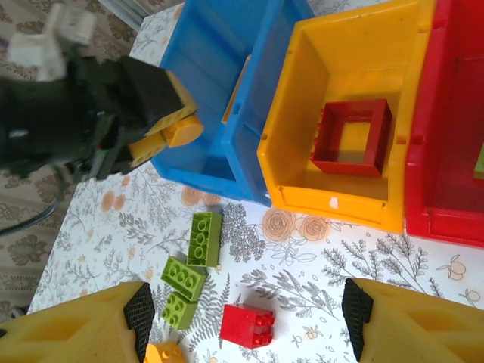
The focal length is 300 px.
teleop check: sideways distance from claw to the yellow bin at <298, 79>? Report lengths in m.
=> 0.053 m right
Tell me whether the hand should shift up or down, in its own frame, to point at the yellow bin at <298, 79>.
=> up
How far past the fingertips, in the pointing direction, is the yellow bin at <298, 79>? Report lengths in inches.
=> 9.1 in
